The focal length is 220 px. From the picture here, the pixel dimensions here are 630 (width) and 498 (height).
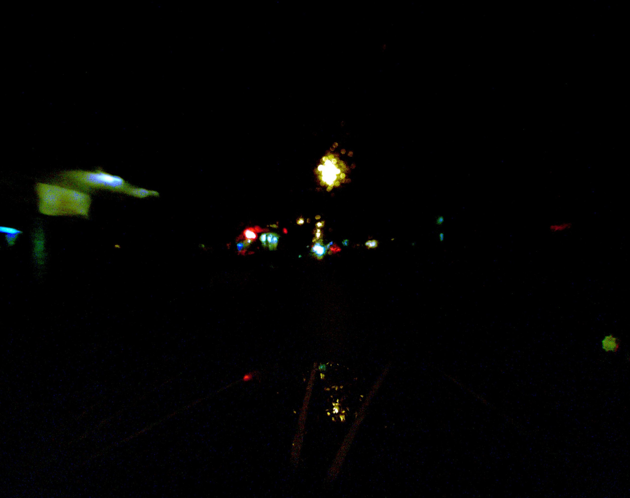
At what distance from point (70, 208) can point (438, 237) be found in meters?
20.2

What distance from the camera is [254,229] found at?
2245 cm

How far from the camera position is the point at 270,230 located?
83.3 ft

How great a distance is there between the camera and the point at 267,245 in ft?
103

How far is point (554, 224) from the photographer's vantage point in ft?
29.5

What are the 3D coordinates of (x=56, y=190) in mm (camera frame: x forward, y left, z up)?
(6156, 7237, 1688)

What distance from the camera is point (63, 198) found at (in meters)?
6.31

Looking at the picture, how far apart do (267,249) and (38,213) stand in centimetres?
2574

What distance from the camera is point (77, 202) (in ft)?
21.9

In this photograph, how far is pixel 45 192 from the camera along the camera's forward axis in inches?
232

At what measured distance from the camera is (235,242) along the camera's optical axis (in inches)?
754

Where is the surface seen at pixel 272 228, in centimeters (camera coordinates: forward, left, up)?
(3008, 591, 306)

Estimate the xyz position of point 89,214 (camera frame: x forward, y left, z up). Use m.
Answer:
(7.01, 7.18, 1.18)

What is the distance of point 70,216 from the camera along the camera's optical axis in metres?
6.51
